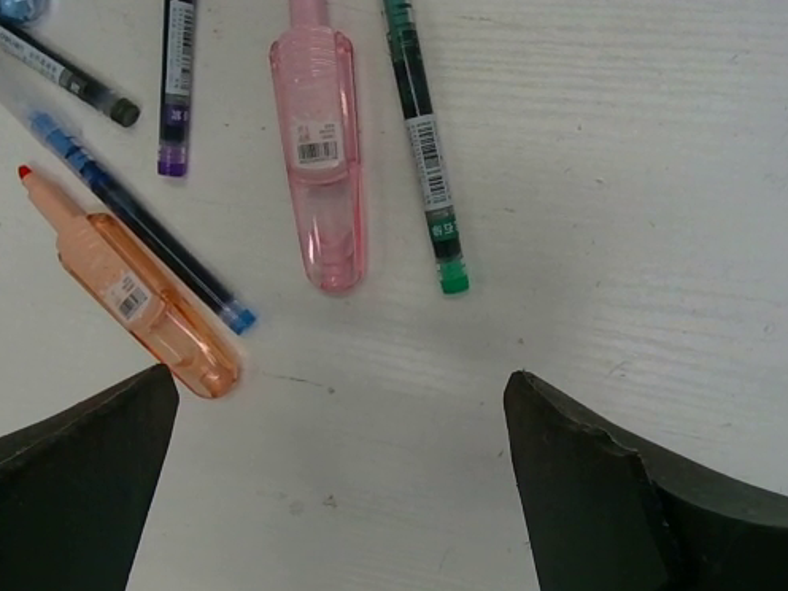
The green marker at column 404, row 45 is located 11 centimetres from the end effector's fingertips.
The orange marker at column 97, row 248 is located 13 centimetres from the end effector's fingertips.
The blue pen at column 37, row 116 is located 17 centimetres from the end effector's fingertips.
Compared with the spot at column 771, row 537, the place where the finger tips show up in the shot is higher.
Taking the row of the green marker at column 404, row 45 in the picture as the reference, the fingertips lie below it.
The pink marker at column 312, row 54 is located 11 centimetres from the end effector's fingertips.
